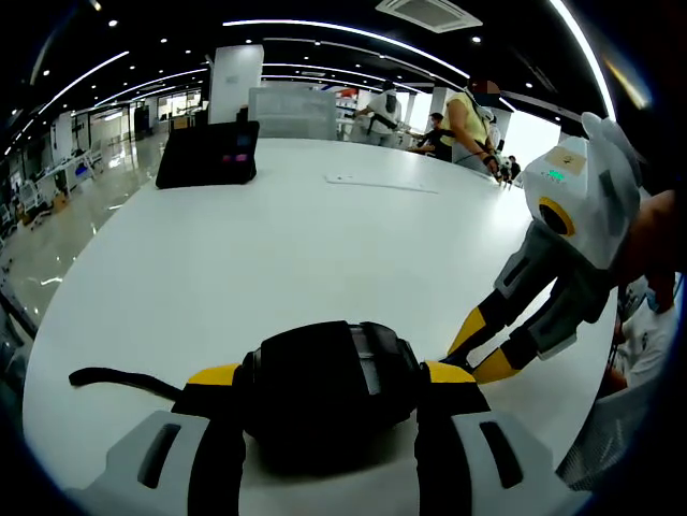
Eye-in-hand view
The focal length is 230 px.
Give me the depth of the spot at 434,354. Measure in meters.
0.179
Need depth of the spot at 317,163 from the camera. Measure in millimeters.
595
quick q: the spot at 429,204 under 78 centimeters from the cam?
Yes
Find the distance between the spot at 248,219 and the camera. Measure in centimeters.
30.9
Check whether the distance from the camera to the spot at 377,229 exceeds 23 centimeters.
Yes
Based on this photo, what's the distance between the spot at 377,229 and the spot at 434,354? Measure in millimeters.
208
